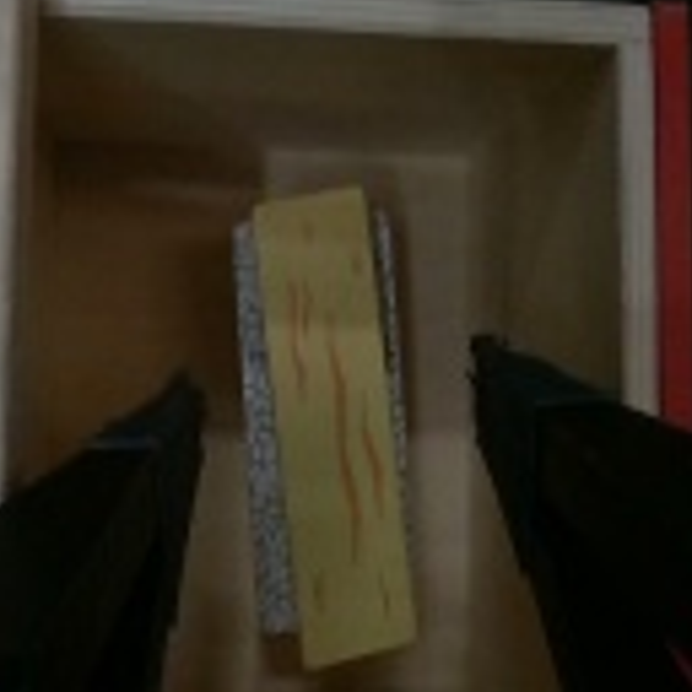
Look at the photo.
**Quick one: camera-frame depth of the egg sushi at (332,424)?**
7.0 inches

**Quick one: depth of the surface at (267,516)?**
7.2 inches

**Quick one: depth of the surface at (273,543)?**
7.2 inches

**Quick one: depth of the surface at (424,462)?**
8.4 inches

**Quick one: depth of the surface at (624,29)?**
5.1 inches

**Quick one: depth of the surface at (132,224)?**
8.1 inches

